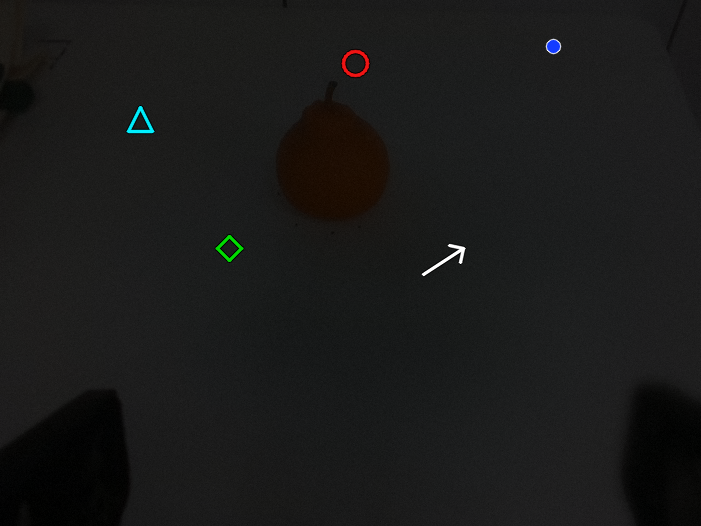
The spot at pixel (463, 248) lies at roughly 490mm from the camera.
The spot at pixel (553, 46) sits 679mm from the camera.
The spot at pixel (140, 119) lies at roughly 584mm from the camera.
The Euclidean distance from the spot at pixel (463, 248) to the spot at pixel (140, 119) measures 304mm.
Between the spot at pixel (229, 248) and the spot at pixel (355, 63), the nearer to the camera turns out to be the spot at pixel (229, 248).
